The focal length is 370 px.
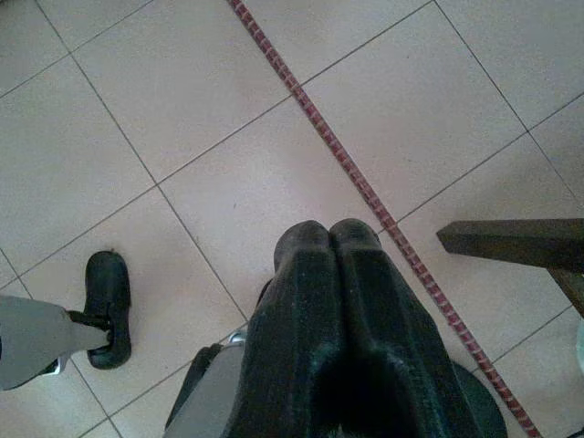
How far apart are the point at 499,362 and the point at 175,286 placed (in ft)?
1.965

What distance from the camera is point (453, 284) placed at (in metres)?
0.664

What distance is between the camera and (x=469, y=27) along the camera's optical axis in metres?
0.691

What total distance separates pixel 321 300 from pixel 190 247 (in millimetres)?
630

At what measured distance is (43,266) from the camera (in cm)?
66.1

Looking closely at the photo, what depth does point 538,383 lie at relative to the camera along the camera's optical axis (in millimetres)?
659

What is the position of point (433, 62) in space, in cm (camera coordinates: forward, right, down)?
(68.7, 26.8, -28.3)

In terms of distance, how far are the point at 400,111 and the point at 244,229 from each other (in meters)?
0.360

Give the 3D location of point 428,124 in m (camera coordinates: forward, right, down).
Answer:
(0.681, 0.255, -0.165)

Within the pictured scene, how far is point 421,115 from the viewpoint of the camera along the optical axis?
26.81 inches

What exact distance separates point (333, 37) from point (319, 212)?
0.326 meters

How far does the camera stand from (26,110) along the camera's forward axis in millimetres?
676

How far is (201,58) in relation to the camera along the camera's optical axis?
0.681 metres

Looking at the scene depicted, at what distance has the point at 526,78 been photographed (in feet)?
2.268

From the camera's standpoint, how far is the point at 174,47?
0.681 m

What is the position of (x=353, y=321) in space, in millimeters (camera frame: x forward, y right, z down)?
(62, 10, 18)

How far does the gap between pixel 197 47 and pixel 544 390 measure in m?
0.889

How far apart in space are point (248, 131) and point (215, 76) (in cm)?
12.1
